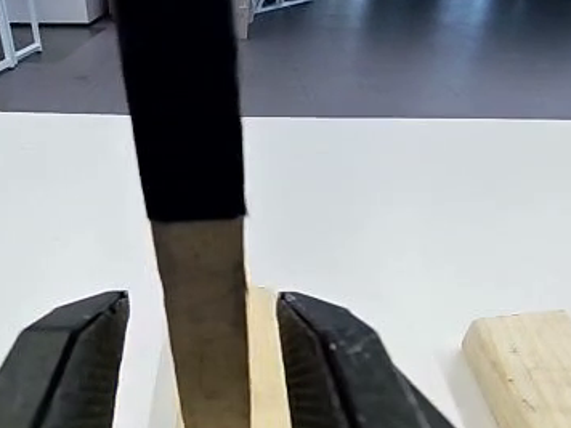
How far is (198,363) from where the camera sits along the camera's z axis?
0.071m

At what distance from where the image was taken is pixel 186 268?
0.215 ft

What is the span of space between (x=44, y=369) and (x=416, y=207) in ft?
0.958

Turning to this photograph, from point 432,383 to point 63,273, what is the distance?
0.595 ft

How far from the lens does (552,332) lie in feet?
0.623

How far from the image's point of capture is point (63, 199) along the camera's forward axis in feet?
1.010

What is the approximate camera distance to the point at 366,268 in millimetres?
262

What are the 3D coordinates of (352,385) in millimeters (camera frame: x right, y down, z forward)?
(9, 23, 65)

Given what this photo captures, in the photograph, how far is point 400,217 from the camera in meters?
0.317

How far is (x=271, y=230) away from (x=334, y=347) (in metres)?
0.219

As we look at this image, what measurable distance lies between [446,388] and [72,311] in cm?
15.7

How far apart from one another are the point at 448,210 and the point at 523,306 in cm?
9.6

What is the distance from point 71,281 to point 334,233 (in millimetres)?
151

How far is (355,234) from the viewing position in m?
0.293

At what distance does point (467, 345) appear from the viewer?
0.198m

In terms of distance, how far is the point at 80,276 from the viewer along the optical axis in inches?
9.28

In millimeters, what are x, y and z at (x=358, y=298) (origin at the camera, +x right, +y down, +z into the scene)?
(35, 41, 238)

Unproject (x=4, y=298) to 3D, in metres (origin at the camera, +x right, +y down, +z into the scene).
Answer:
(-0.135, 0.040, 0.215)
